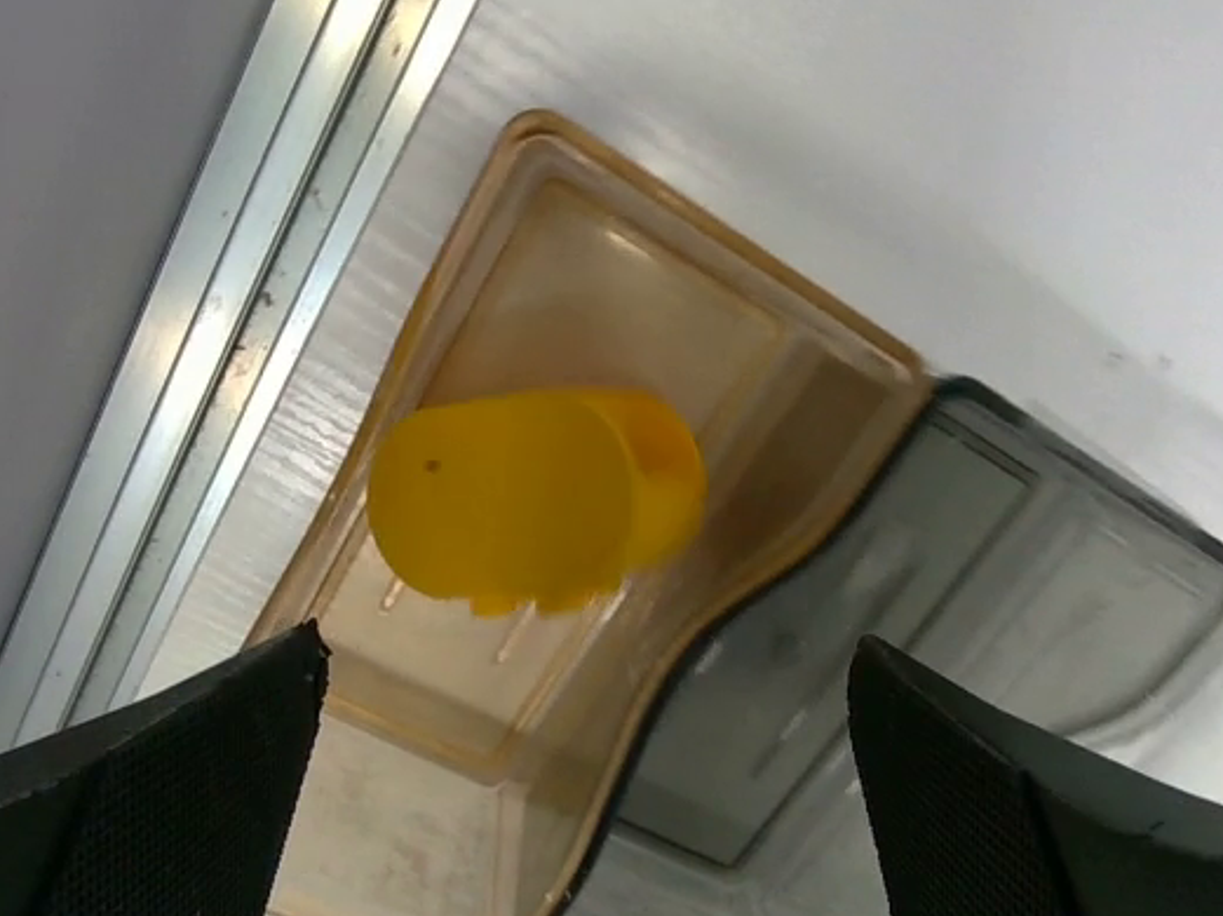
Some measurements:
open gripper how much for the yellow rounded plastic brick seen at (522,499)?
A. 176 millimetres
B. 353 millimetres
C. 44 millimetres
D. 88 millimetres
C.

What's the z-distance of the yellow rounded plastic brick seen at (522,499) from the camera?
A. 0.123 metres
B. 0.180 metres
B.

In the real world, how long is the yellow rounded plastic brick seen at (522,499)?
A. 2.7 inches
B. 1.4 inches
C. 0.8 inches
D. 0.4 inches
A.

